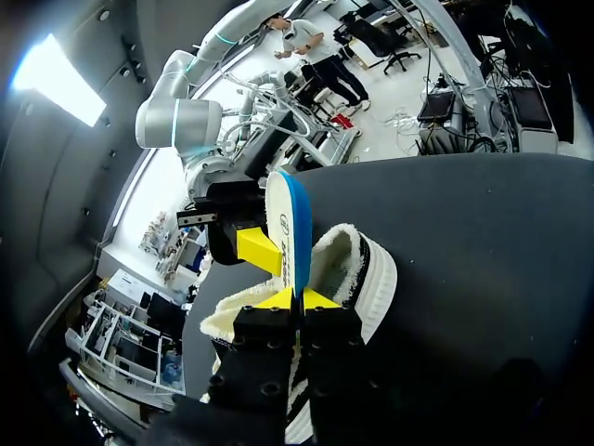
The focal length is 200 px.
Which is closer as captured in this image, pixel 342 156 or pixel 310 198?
pixel 310 198

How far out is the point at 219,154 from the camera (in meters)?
0.312

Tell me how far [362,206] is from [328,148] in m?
1.578

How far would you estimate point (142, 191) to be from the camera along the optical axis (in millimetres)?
3523

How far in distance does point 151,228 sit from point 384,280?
17.030 ft

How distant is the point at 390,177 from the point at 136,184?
510.9 centimetres

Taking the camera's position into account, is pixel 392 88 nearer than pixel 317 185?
No

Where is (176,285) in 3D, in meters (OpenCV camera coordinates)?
(-2.353, 1.284, 3.099)

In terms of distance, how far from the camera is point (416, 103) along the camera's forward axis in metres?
1.396

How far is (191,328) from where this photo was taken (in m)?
0.506

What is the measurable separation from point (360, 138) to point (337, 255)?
1.992 metres

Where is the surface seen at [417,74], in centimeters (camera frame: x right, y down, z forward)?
(144.8, -176.8, 158.1)

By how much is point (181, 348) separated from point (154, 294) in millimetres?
1014

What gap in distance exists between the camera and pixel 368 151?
162.6 centimetres

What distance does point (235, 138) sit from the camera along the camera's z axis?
1377mm

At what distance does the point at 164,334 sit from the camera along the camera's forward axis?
2.246 meters

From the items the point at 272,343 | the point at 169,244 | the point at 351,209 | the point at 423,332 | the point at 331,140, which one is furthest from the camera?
the point at 169,244

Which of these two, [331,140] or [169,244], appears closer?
[331,140]

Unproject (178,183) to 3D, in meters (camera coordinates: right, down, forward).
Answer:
(-2.845, -0.842, 3.972)

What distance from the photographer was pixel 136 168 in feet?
10.648

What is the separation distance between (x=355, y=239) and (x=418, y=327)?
0.085 meters

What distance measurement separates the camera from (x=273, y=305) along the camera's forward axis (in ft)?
0.303

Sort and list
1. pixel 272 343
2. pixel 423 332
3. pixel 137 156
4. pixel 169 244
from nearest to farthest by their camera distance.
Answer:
pixel 272 343, pixel 423 332, pixel 137 156, pixel 169 244
